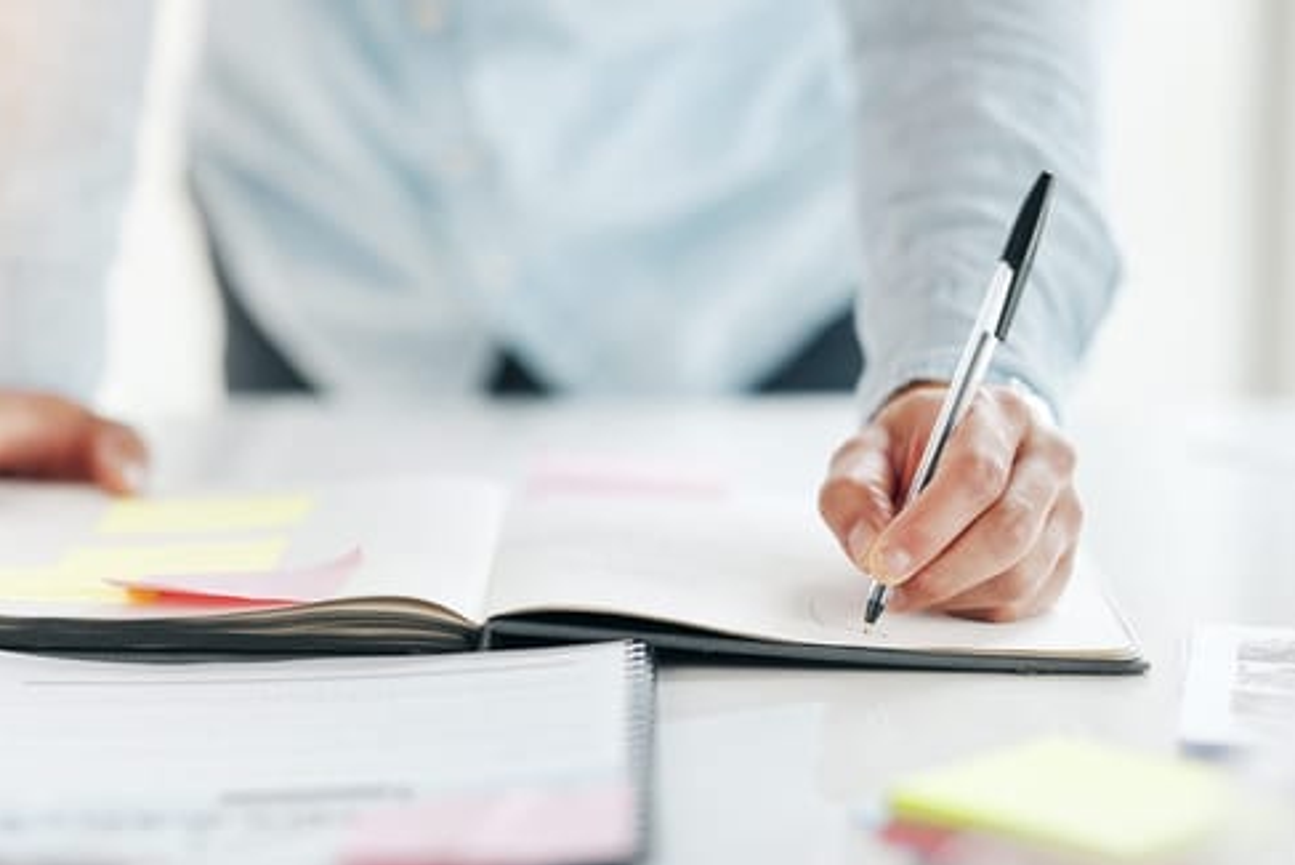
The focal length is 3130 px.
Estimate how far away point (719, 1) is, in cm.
131.0
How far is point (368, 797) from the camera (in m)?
0.764
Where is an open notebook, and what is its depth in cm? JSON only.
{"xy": [413, 576], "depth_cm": 91.7}
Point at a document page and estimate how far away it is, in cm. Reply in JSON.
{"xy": [291, 767], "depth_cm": 78.2}
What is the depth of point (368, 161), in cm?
135.8
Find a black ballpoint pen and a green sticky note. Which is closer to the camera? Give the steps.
Black ballpoint pen: at (979, 342), depth ≈ 90.7 cm
Green sticky note: at (1072, 799), depth ≈ 74.9 cm
Depths: 74.9 < 90.7
Closer to the camera: green sticky note
